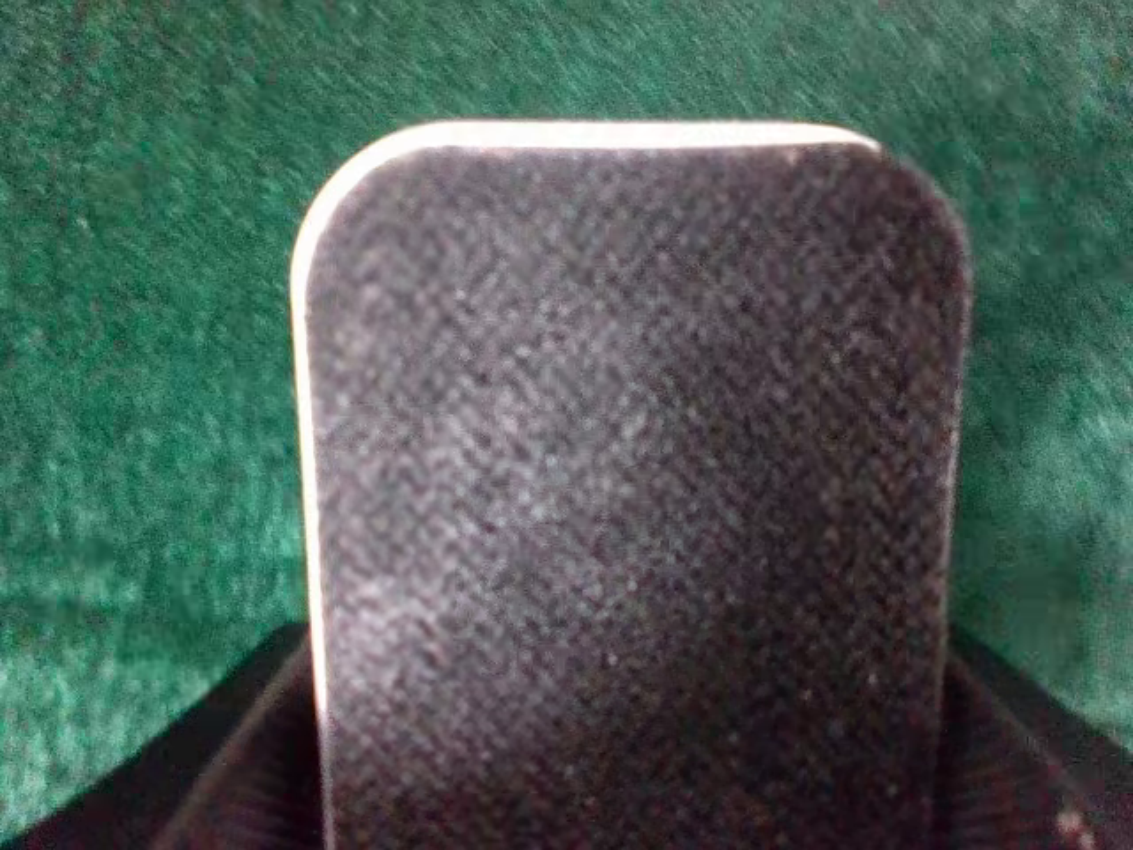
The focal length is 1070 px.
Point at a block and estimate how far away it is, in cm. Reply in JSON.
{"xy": [638, 498], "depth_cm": 8.8}
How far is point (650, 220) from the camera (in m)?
0.084
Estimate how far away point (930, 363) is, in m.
0.087
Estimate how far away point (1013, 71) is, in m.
0.228
